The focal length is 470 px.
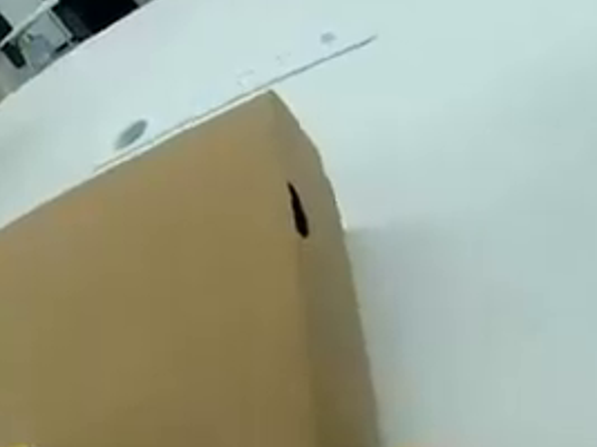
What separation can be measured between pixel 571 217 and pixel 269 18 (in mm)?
416

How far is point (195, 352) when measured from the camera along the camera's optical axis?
0.358 feet

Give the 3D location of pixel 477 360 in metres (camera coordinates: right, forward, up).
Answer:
(0.075, 0.177, -0.054)

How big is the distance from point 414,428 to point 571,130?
0.596ft

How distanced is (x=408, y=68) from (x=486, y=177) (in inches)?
5.17

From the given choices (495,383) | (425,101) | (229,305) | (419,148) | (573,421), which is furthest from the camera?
(425,101)

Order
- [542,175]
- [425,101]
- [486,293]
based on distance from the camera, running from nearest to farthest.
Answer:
[486,293]
[542,175]
[425,101]

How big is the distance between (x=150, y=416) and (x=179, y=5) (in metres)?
0.787

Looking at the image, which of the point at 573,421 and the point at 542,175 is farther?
the point at 542,175

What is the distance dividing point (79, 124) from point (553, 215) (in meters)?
0.544

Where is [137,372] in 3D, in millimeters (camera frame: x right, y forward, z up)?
(-40, 110, -38)

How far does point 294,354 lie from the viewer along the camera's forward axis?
0.102 meters

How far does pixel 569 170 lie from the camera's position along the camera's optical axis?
0.218m

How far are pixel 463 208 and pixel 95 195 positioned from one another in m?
0.175

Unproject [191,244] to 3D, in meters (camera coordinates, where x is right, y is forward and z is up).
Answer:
(-0.031, 0.134, -0.006)

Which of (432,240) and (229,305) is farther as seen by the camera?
(432,240)

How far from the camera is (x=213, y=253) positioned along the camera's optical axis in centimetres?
12.9

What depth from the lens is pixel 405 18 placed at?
0.385 metres

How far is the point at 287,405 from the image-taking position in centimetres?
9.4

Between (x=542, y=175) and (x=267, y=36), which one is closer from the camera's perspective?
(x=542, y=175)

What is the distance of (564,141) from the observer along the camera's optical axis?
230 mm

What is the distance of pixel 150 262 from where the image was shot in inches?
5.32

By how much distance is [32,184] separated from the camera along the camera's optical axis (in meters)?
0.493
